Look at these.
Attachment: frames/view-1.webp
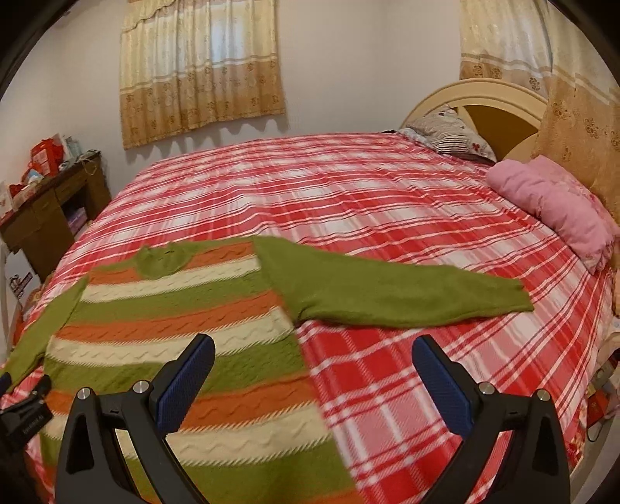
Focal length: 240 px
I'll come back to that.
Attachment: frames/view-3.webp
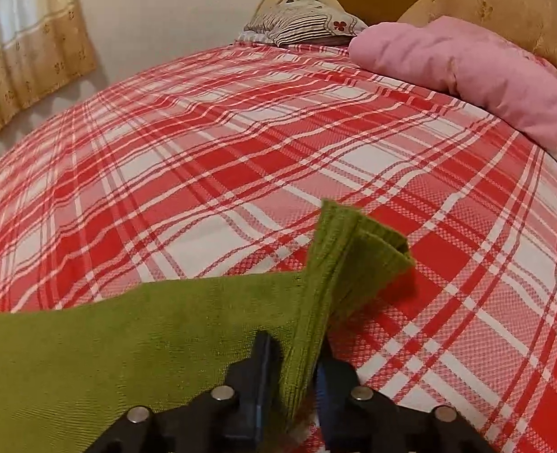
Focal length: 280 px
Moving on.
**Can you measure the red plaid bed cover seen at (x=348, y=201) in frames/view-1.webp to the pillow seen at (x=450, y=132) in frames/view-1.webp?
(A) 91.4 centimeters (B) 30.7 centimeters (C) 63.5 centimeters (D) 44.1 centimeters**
(A)

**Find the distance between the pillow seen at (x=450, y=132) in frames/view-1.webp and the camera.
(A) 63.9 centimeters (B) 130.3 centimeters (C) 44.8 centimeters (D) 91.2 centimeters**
(D)

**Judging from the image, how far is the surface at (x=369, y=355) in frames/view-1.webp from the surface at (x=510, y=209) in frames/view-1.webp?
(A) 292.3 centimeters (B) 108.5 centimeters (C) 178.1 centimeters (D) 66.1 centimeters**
(D)

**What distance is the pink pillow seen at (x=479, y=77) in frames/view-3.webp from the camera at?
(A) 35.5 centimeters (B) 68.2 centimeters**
(A)

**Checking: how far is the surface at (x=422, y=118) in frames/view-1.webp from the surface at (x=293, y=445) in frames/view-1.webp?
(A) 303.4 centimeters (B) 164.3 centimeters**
(B)

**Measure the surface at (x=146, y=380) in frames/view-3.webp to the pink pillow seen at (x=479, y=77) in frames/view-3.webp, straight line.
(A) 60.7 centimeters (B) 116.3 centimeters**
(A)

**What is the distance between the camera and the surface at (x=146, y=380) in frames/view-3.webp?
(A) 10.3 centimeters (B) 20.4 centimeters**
(A)

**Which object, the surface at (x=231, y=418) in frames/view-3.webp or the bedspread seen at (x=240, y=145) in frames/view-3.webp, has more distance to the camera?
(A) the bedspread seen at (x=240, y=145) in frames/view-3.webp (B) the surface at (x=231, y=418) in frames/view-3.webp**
(A)

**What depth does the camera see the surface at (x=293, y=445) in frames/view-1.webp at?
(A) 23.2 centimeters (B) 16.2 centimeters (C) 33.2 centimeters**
(B)

